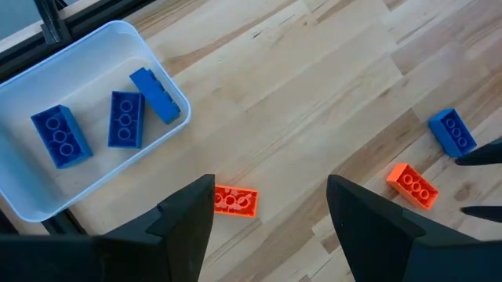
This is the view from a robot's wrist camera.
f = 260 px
Suppose someone mistakenly exchanged the positions of the red-orange block @ column 236, row 200 and the blue brick @ column 128, row 101. Would the red-orange block @ column 236, row 200 end up on the right or left of the blue brick @ column 128, row 101 from this camera's view?
left

Measuring each object's horizontal distance from the right edge of the image, which is farther, the blue brick @ column 128, row 101 or the red-orange block @ column 236, row 200?
the blue brick

If I pad the canvas so the blue block @ column 55, row 121 ends up centred, which side needs no padding, right or left?
right

If fog creeps into the image from the bottom edge, which of the red-orange block @ column 236, row 200 or the blue block @ column 55, row 121 is swallowed first?
the red-orange block

